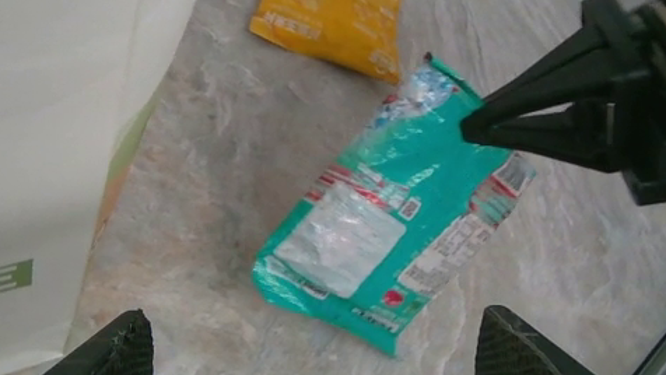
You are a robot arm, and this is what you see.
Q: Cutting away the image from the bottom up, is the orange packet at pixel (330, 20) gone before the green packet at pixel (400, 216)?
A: no
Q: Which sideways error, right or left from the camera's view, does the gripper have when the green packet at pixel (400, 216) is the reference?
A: left
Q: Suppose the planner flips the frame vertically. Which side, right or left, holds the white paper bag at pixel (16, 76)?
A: left
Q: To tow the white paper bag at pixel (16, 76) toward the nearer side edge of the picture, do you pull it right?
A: no
